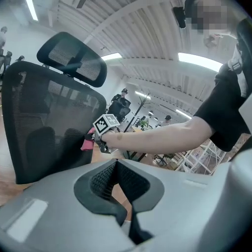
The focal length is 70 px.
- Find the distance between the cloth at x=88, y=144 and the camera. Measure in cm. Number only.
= 33.8
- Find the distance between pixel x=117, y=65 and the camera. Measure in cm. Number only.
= 289.6
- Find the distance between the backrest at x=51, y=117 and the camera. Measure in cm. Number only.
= 20.7
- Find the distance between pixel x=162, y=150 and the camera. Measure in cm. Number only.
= 22.9
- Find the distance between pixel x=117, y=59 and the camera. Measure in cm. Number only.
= 270.9
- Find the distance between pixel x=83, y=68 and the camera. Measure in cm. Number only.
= 27.1
